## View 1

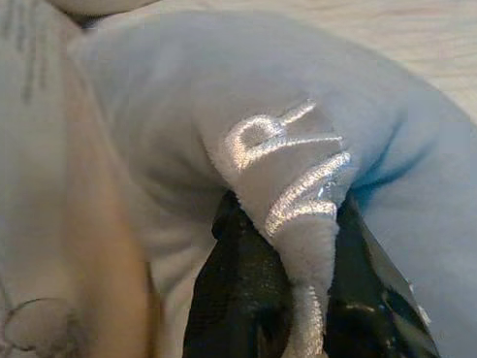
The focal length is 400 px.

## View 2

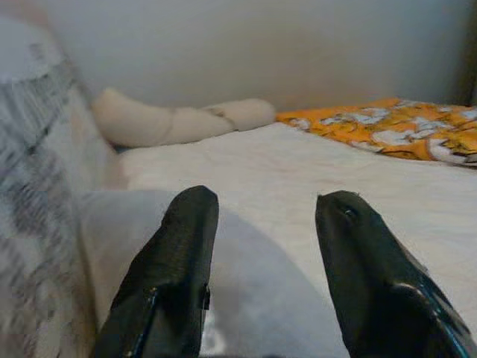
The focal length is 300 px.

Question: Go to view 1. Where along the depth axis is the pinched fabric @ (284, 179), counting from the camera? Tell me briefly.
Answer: Roughly 7 centimetres.

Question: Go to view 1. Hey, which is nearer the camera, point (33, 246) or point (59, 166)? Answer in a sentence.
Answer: Point (33, 246) is the nearer one.

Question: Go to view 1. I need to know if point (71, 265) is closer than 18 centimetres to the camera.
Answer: no

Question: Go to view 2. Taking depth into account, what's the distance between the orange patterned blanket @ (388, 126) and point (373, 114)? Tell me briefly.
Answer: Somewhere around 20 centimetres.

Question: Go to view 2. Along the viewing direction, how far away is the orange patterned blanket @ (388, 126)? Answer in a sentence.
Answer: That's 115 centimetres.

